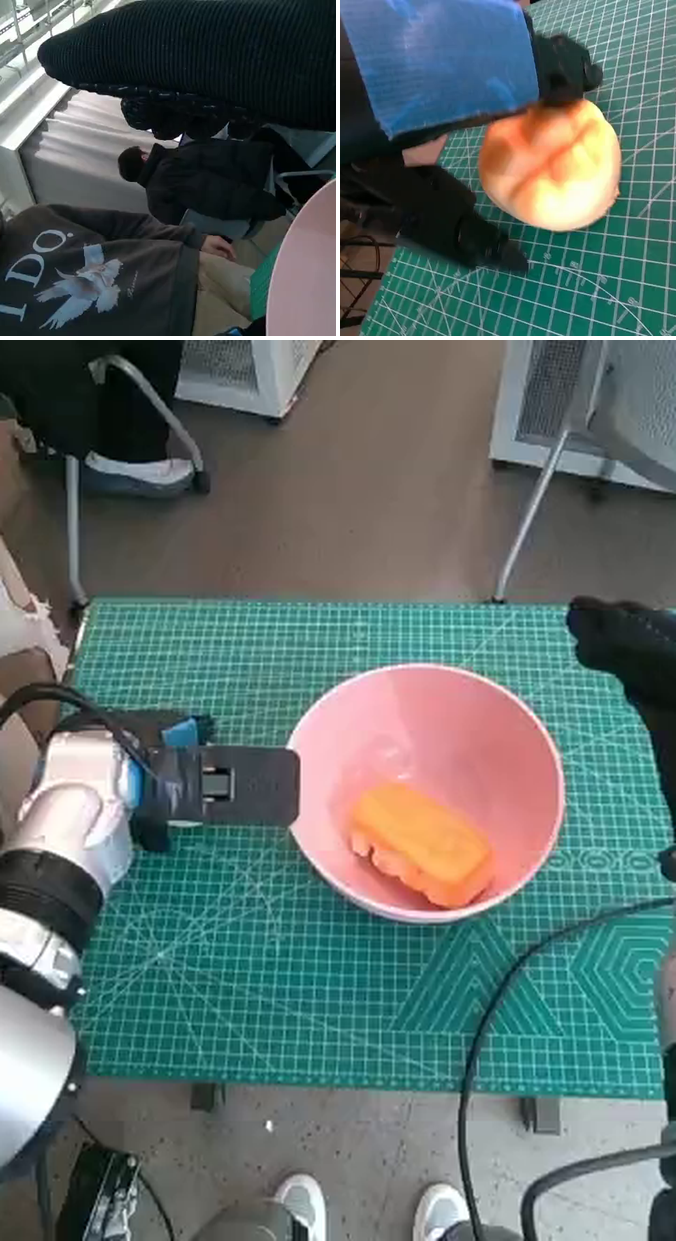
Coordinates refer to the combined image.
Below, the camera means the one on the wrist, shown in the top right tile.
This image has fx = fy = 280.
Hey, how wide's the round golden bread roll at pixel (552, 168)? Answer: about 7.1 cm
